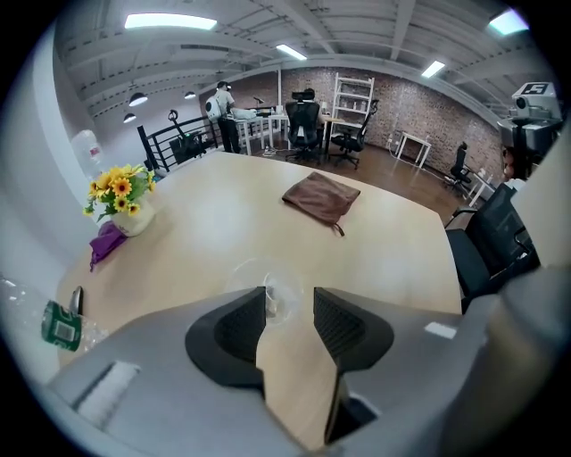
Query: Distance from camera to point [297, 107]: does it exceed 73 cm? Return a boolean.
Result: true
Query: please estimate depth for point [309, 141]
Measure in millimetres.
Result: about 2003 mm
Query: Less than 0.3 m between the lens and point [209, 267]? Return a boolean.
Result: true
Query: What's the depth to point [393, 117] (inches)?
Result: about 105.8 in
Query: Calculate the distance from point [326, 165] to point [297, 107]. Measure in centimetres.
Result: about 109.5 cm
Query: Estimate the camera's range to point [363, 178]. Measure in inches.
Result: about 80.1 in
